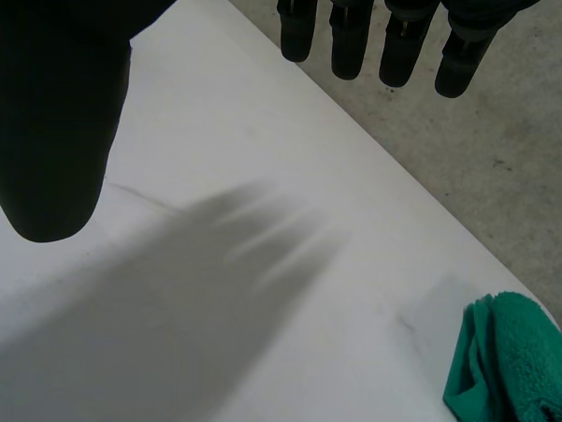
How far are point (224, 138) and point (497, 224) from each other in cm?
49.2

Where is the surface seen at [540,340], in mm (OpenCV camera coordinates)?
(195, 97, 275)

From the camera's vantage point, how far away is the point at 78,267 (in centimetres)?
16.2

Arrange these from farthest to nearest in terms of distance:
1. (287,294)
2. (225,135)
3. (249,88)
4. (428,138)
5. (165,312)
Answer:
1. (428,138)
2. (249,88)
3. (225,135)
4. (287,294)
5. (165,312)

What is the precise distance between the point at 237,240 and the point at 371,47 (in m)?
0.504

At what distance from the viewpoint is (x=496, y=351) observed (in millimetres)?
282

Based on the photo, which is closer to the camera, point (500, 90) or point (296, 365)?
point (296, 365)

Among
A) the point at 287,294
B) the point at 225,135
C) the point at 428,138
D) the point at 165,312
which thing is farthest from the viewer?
the point at 428,138

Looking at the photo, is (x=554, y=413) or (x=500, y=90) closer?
(x=554, y=413)

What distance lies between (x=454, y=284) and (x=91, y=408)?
0.379 meters

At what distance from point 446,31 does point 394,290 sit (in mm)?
443

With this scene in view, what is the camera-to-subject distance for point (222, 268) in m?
0.212

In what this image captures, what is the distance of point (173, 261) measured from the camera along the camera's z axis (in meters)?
0.195

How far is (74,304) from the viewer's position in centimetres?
15.0

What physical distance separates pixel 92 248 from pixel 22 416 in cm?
7.3

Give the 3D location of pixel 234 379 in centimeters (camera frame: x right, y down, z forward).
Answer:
(-2.2, 7.8, 17.0)

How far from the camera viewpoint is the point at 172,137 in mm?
270

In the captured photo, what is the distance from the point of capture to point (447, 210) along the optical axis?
0.622m

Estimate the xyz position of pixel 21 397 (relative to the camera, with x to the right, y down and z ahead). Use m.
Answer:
(-0.086, 0.062, 0.121)

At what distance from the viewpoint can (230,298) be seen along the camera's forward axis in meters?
0.200

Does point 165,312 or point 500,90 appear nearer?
point 165,312

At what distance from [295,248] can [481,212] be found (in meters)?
0.458

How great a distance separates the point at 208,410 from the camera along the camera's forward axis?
15.4cm
